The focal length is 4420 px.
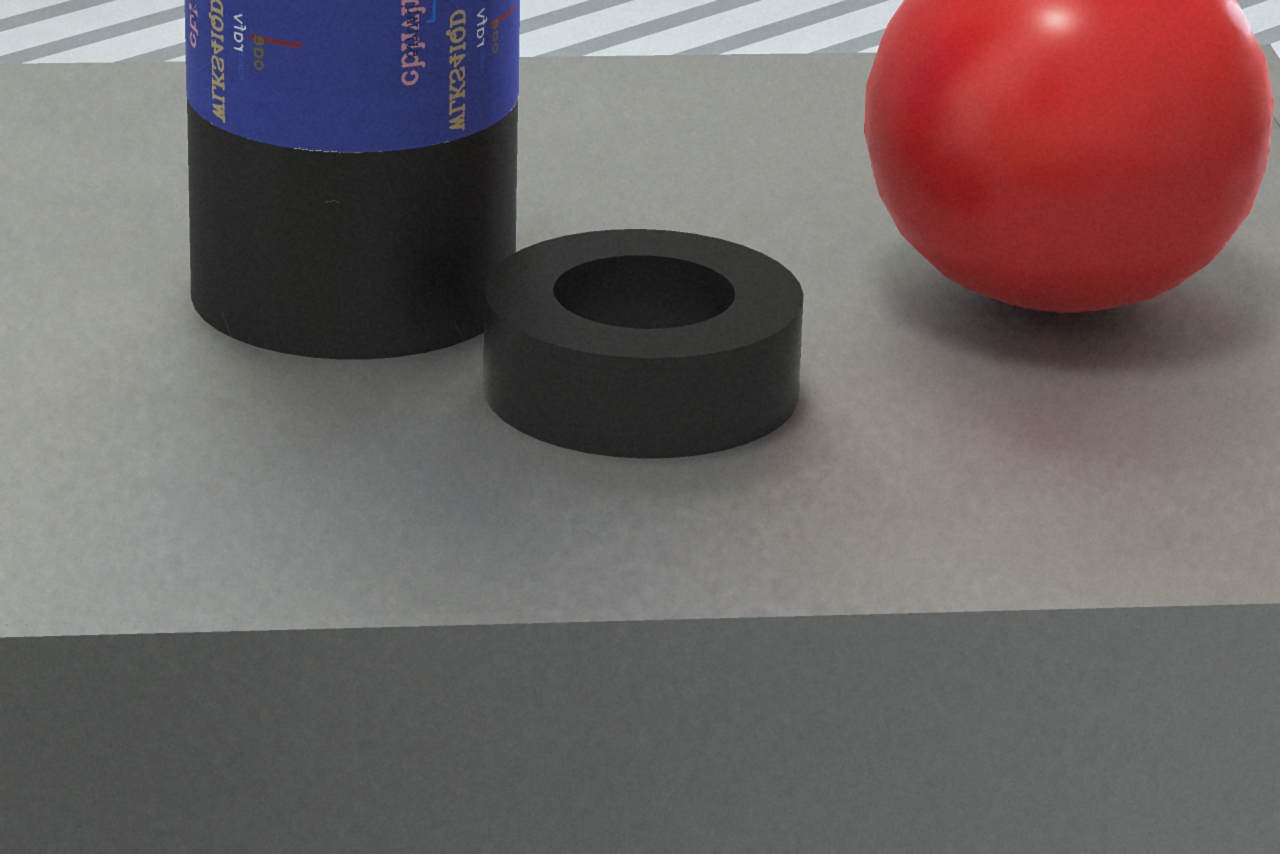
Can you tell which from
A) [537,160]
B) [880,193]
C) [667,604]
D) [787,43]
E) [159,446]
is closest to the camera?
[667,604]

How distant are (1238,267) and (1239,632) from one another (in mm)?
139

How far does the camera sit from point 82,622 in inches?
27.55

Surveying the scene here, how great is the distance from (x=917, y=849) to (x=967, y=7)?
15.7 cm

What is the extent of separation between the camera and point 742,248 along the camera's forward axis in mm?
794

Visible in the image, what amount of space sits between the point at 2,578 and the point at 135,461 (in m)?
0.05

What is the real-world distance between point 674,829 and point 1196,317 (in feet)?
0.53

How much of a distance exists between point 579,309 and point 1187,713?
138 millimetres

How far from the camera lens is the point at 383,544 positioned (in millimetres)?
727

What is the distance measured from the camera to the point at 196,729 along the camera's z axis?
705mm

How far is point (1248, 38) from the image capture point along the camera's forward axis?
799mm

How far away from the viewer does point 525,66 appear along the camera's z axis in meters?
0.93

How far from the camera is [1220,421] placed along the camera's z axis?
778 millimetres

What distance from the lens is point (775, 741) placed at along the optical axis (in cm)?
71.8

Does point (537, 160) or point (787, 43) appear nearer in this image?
point (537, 160)

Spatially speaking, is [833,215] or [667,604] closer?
[667,604]

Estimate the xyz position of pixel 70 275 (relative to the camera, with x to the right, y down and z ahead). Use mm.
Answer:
(-106, -28, 823)

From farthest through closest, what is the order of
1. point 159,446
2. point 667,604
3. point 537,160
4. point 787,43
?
point 787,43 → point 537,160 → point 159,446 → point 667,604

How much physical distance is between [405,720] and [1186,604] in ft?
0.42

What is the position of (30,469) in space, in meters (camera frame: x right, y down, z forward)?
(-0.103, 0.007, 0.749)

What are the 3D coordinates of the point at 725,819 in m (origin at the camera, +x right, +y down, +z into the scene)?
(0.014, 0.064, 0.723)

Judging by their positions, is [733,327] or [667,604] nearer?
[667,604]

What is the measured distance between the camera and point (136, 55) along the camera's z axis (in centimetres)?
241.8
